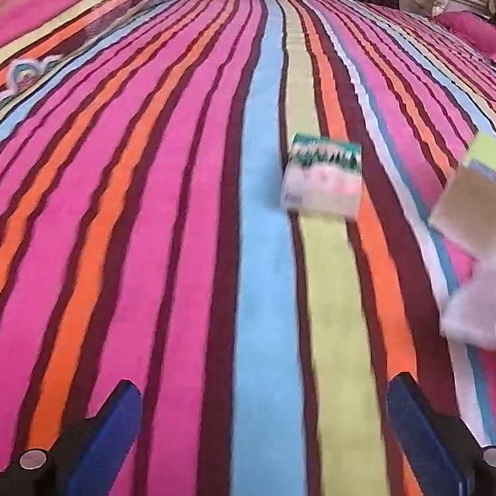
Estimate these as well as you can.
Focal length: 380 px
To pick up the small green-and-white box, how wide is it across in centimeters? Roughly is fine. Reply in plain English. Answer: 5 centimeters
Q: distance between the striped bedspread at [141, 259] and the small green-and-white box at [322, 175] in centimeters? Roughly is fine. Reply in plain English. Answer: It's about 13 centimeters.
What is the distance between the camera and the striped bedspread in centimeters? Roughly is fine. Reply in plain English. Answer: Maybe 22 centimeters.
Where along the depth axis is the yellow-green carton, counting from the camera in centimeters? Roughly is fine. Reply in plain English. Answer: The depth is 21 centimeters.
